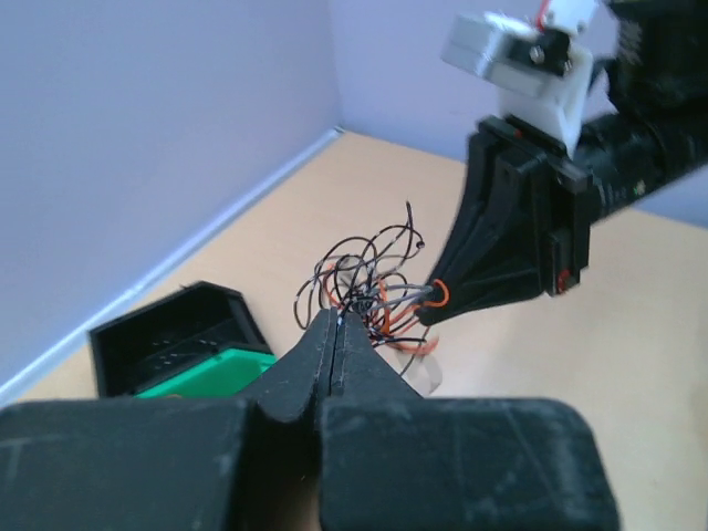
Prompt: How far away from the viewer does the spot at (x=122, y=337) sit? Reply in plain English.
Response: The depth of the spot at (x=122, y=337) is 20.3 inches.

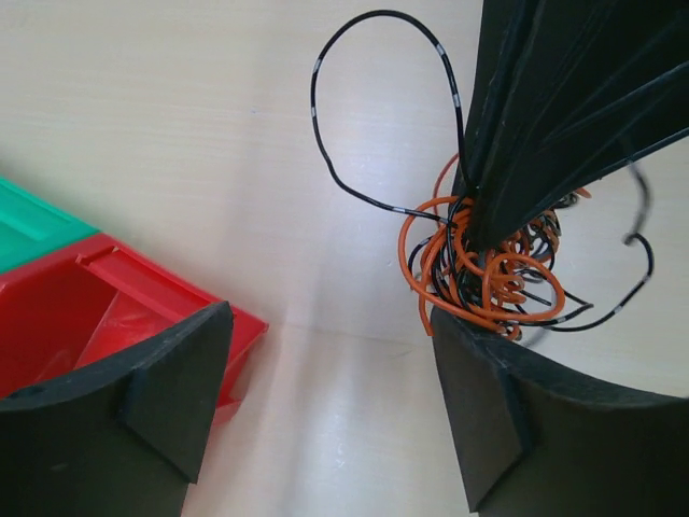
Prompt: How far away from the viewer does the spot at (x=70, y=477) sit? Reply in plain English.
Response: The depth of the spot at (x=70, y=477) is 2.6 inches.

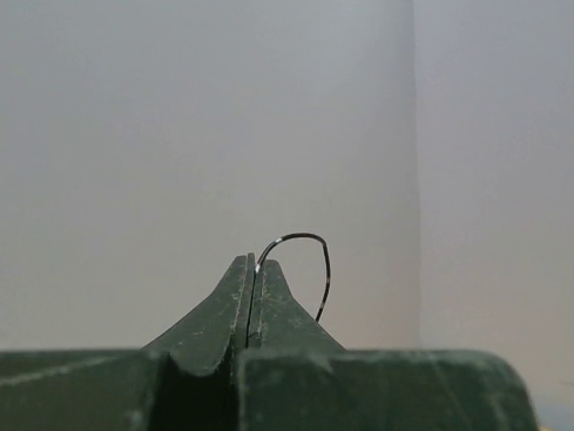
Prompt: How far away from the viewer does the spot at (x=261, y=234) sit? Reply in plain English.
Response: The depth of the spot at (x=261, y=234) is 21.9 inches.

